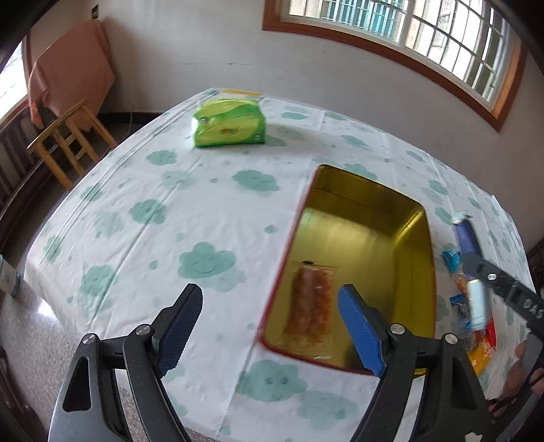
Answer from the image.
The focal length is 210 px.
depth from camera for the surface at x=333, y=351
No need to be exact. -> 18 cm
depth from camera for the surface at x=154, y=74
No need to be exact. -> 112 cm
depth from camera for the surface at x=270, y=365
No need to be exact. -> 17 cm
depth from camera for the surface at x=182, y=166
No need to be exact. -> 32 cm
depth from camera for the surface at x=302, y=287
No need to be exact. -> 21 cm
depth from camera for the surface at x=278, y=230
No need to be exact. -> 26 cm
